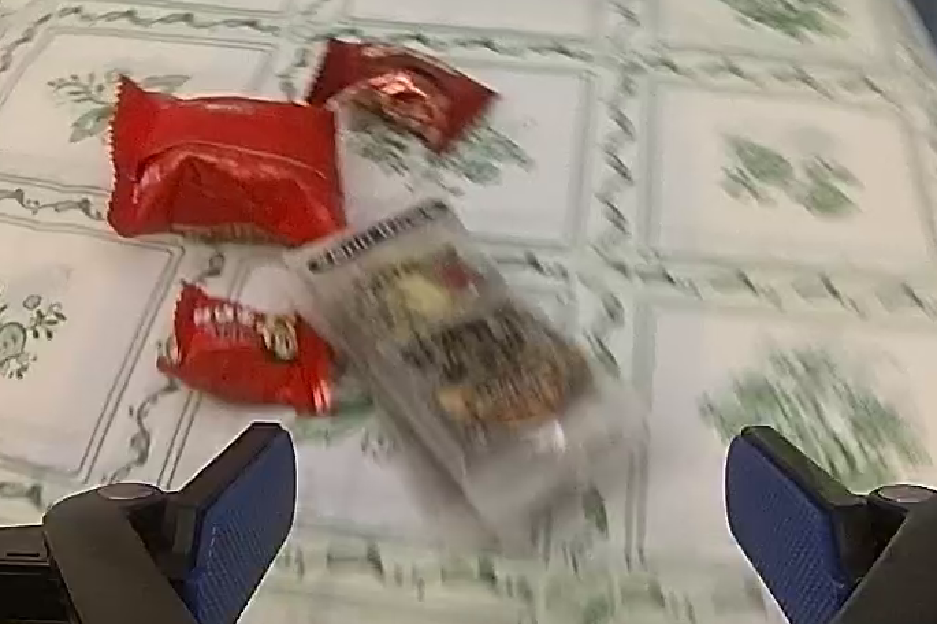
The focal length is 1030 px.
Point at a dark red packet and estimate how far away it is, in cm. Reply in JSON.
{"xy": [404, 88], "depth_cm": 28.3}
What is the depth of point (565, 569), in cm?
19.6
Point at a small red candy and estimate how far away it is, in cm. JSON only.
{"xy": [248, 348], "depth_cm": 21.5}
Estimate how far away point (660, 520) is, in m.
0.205
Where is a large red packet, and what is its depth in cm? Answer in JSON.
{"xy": [226, 166], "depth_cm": 24.2}
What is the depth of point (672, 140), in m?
0.292
